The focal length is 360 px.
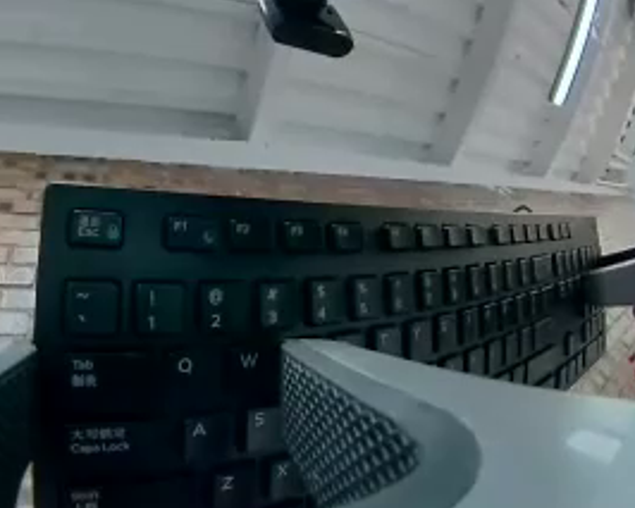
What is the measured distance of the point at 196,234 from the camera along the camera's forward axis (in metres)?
0.10

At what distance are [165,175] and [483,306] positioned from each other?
107.9 cm

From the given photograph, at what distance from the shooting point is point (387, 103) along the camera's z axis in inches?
84.02

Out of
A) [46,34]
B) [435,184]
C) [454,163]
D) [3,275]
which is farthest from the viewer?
[454,163]

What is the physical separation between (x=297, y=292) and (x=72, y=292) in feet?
0.22

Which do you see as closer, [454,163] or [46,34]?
[46,34]

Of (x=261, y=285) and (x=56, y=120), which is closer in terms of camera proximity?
(x=261, y=285)

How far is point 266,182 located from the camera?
50.64 inches

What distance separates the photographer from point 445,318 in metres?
0.16

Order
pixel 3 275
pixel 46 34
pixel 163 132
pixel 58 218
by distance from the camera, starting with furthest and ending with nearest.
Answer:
pixel 163 132
pixel 46 34
pixel 3 275
pixel 58 218

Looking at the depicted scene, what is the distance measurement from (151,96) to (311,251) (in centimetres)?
155.9

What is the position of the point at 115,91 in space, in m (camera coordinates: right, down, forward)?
(-0.812, -0.678, 1.242)

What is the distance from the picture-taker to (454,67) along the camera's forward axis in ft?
7.46

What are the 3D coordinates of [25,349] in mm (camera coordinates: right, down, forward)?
(-67, 27, 69)

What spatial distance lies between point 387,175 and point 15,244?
63.99 inches

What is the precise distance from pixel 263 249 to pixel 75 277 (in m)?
0.06

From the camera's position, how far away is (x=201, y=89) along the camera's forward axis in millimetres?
1457

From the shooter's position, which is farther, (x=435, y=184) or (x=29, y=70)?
(x=435, y=184)

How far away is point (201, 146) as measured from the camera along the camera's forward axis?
4.399 feet

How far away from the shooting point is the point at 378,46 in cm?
184.1

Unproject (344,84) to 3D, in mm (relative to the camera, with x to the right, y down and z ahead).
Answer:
(190, -884, 1876)

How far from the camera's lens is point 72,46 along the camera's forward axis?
1020 mm

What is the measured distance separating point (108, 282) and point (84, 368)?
24 millimetres
